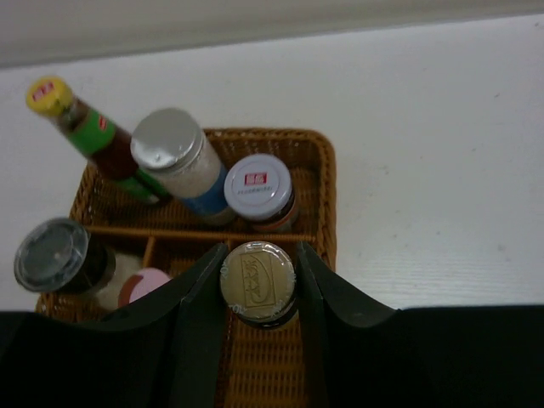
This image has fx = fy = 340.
is the point at (504,63) more distant from the lens than the point at (43,65)
1: No 2: Yes
Answer:
1
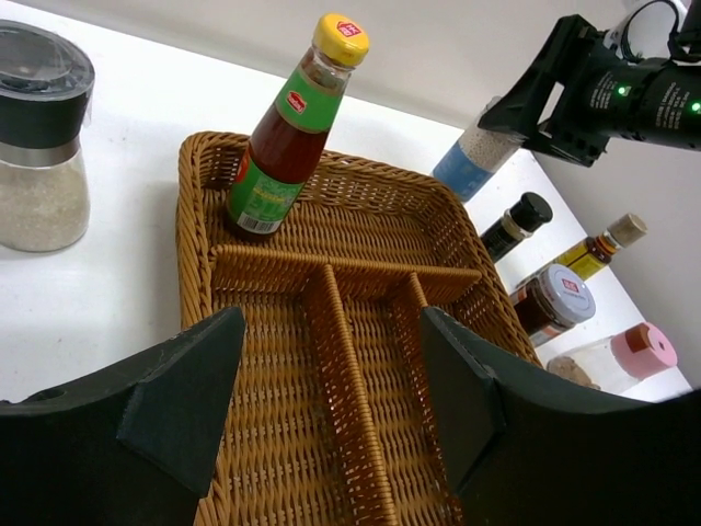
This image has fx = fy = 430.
is the point at (497,206) more distant from the lens than the point at (64,322)
1: Yes 2: No
Answer:
1
